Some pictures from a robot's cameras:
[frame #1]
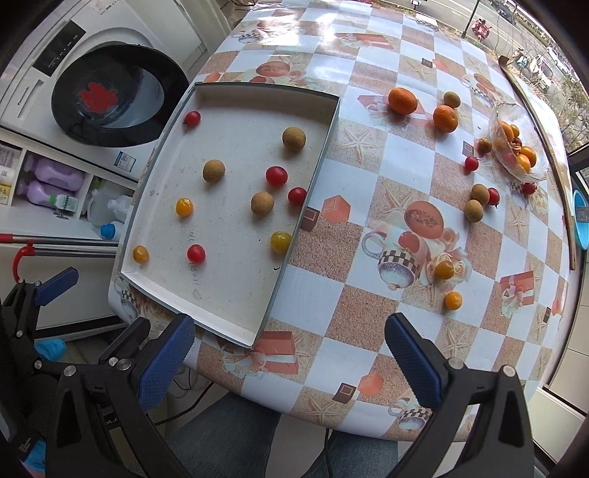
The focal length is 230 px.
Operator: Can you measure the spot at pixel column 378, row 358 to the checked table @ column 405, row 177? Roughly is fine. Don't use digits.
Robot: twenty-one centimetres
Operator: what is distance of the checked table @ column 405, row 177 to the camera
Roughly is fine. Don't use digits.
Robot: twenty-three centimetres
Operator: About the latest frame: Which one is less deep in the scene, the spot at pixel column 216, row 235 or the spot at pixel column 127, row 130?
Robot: the spot at pixel column 216, row 235
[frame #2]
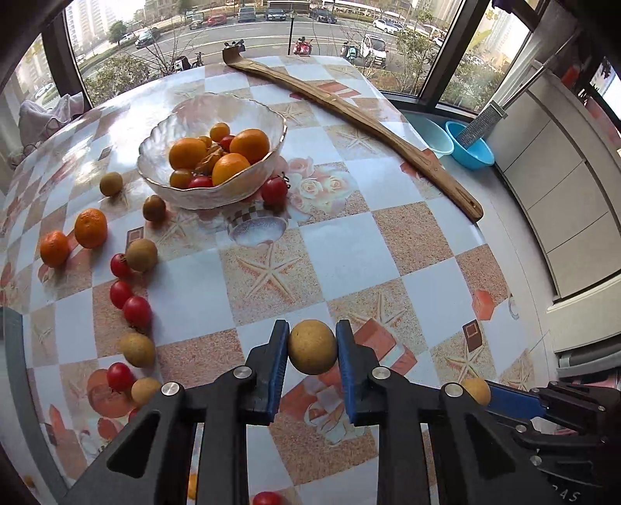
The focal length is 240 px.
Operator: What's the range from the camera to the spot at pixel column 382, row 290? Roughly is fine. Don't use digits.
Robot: eighteen centimetres
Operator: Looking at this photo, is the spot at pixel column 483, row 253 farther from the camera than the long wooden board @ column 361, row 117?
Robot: no
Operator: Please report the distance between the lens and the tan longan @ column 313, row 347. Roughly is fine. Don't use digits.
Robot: ten centimetres
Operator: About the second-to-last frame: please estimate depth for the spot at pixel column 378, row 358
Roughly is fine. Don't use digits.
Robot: twenty-two centimetres
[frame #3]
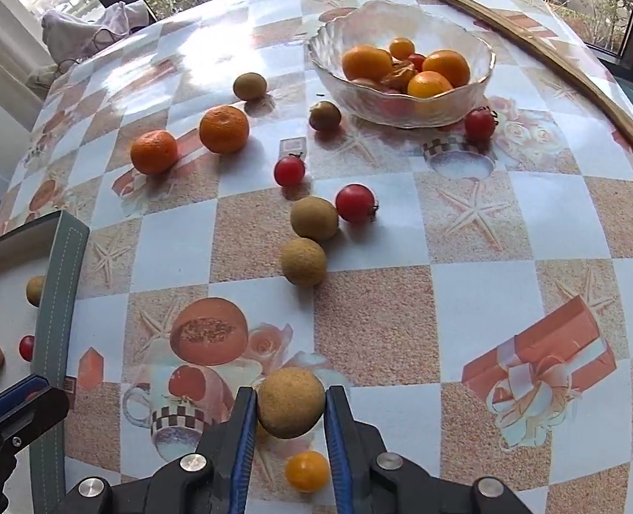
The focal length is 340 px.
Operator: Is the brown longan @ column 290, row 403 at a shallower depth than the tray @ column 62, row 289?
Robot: yes
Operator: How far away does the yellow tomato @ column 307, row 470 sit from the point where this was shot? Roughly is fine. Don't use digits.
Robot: fourteen centimetres
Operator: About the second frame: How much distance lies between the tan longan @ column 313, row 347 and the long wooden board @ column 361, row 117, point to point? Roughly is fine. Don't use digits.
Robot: twenty-six centimetres
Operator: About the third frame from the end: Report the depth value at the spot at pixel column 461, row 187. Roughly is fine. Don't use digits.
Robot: twenty-one centimetres
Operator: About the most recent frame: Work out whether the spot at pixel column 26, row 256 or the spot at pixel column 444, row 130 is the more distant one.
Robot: the spot at pixel column 26, row 256
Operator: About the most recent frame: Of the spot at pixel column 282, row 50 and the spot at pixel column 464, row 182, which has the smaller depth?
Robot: the spot at pixel column 464, row 182
